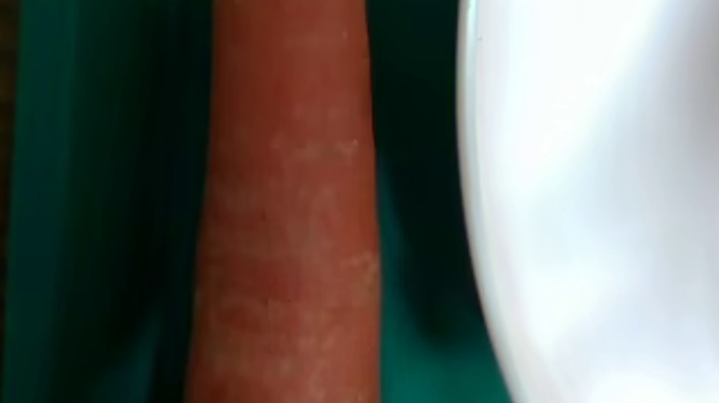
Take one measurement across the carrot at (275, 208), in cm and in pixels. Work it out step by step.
Physical size ≈ 1.7 cm
Edges: (203, 205), (374, 213)
Apparent size = √((374 - 203)² + (213 - 205)²) = 171 px
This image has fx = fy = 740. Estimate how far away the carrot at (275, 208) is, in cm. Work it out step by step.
Distance from the camera = focal length × physical size / apparent size = 740 × 1.7 / 171 = 7.4 cm
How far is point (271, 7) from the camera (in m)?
0.070
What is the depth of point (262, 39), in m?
0.071
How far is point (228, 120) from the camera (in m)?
0.072
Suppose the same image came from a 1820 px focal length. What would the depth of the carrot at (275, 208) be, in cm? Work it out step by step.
Distance from the camera = focal length × physical size / apparent size = 1820 × 1.7 / 171 = 18.1 cm
